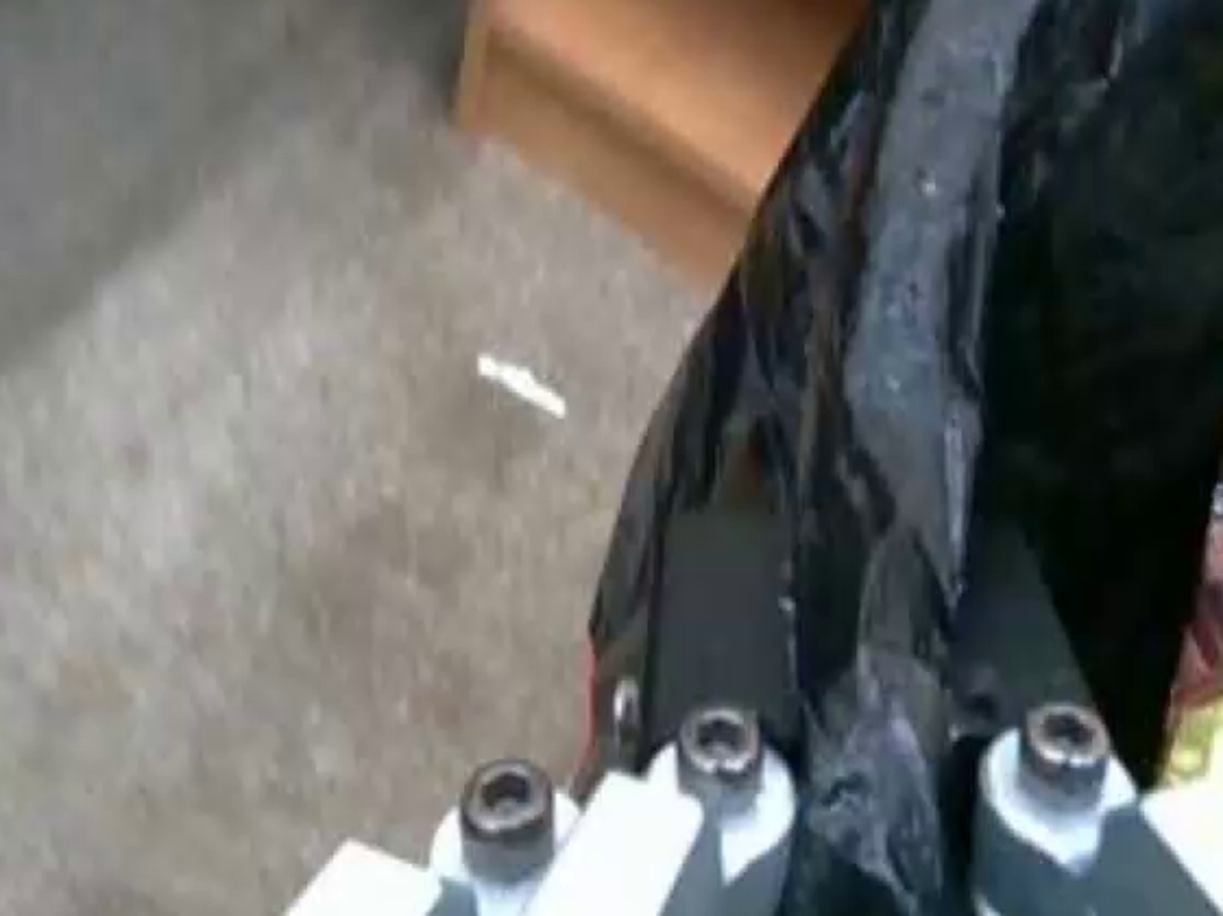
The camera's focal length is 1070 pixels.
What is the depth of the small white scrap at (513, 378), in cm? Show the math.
Actual size ≈ 4.9 cm
Edge pixels: (476, 358), (566, 407)
Size in pixels = √((566 − 476)² + (407 − 358)²) = 102 px
Depth = focal length × actual size ÷ size in pixels = 1070 × 4.9 ÷ 102 = 51.4 cm
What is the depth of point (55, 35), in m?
0.566
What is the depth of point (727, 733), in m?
0.096
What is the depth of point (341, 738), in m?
0.415
